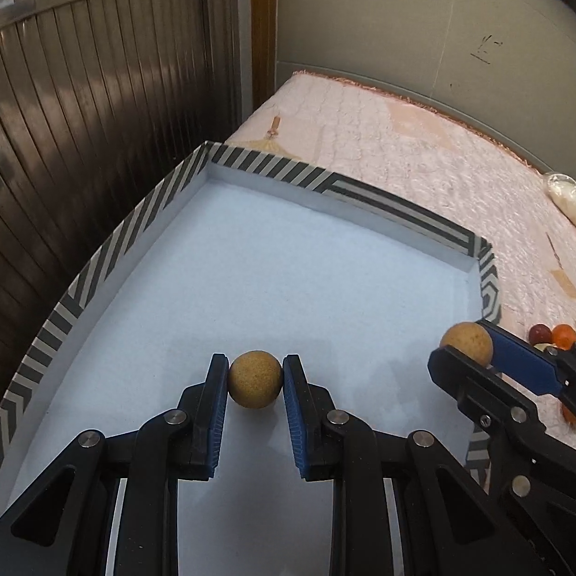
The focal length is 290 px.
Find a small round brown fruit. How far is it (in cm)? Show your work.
Position in the image: (255, 379)
Edges: (255, 350), (255, 409)
Size in pixels = 409 - 350 = 59 px
True size ≈ 2.4 cm
Distance from the camera = focal length * true size / size in pixels = 290 * 2.4 / 59 = 11.8 cm
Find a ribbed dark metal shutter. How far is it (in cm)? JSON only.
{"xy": [26, 156], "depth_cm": 17.1}
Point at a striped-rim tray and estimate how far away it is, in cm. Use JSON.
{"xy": [105, 253], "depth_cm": 14.0}
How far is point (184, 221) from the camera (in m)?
0.192
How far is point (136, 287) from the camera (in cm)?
16.5
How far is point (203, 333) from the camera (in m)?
0.152
